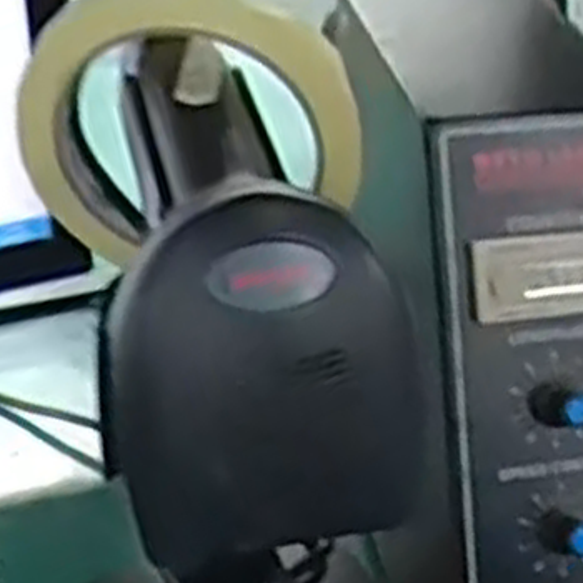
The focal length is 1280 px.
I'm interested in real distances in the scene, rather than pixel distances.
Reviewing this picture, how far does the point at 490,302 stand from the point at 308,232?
11.0cm

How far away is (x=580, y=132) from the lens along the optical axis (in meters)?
0.37

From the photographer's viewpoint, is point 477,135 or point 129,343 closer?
point 129,343

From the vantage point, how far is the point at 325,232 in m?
0.27

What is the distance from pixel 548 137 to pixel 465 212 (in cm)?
3.3

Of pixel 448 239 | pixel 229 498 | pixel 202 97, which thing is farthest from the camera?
pixel 448 239

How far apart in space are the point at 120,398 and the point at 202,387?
1.9cm

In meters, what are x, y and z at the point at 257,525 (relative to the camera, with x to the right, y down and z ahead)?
(-0.007, 0.050, 0.274)

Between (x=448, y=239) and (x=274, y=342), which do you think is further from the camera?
(x=448, y=239)

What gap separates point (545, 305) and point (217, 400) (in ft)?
0.45

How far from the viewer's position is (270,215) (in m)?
0.28

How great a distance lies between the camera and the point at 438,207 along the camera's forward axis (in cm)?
37.2

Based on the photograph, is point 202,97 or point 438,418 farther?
point 438,418

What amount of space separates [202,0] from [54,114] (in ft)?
0.20

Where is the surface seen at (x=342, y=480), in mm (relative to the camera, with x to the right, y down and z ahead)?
(11, 41, 274)

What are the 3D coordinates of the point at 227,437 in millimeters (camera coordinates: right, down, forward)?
(-14, 31, 273)

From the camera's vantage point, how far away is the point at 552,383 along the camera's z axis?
378mm

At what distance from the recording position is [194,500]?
276mm

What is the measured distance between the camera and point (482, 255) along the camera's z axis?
0.37m

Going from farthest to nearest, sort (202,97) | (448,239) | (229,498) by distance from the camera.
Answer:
(448,239) → (202,97) → (229,498)

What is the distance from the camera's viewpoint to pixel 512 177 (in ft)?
1.21

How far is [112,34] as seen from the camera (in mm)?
372

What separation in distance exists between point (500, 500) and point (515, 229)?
3.23 inches
